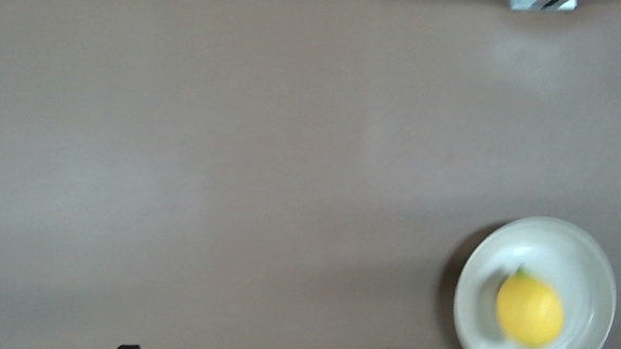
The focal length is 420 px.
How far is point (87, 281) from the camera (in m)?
0.471
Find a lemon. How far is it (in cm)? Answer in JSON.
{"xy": [528, 303], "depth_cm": 44.9}
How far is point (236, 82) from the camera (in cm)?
48.0
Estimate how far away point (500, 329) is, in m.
0.488
